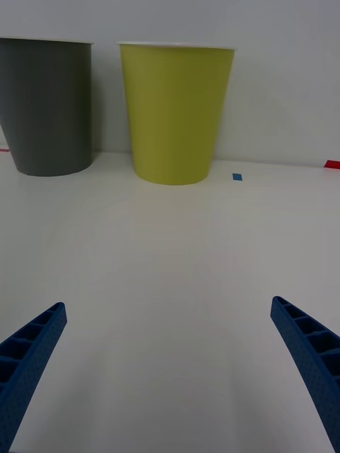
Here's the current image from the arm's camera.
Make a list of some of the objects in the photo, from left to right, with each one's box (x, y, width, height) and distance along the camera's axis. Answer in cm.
- dark gray paper cup: [0, 38, 92, 138], 48.8 cm
- yellow paper cup: [119, 42, 115, 143], 44.4 cm

